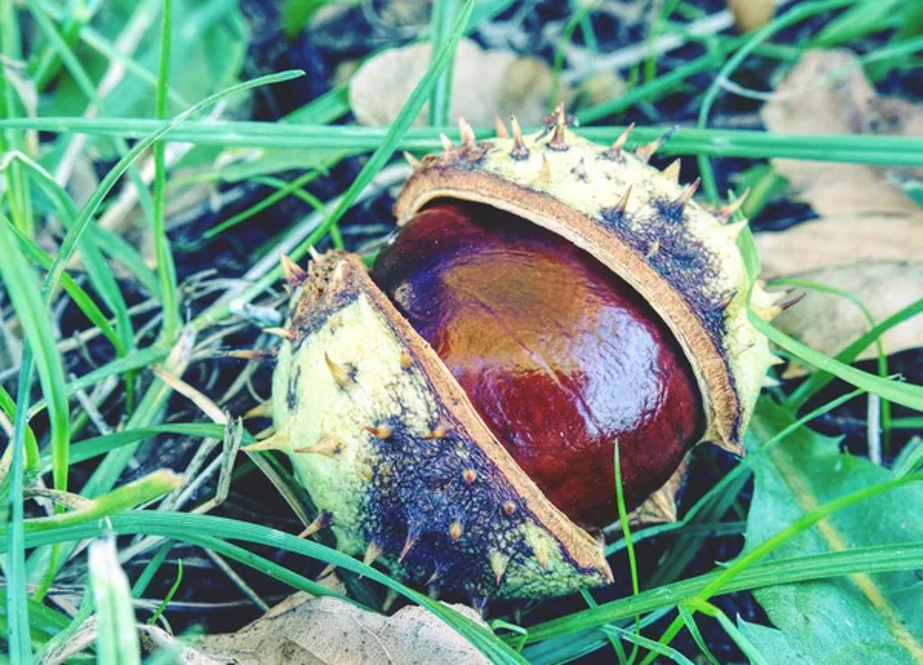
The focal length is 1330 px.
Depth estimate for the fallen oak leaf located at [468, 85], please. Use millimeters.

It's 198 millimeters away.

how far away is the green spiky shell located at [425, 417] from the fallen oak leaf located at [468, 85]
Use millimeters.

I'd say 81 millimeters.

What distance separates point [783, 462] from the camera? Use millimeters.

Looks like 159 millimeters.

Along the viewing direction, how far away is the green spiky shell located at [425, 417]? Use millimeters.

Approximately 131 millimeters.

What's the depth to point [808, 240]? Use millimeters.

It's roughly 181 millimeters from the lens.

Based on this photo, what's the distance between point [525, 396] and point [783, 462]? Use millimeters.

42 millimeters or so.

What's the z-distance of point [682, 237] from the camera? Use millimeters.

Estimated at 142 millimeters.

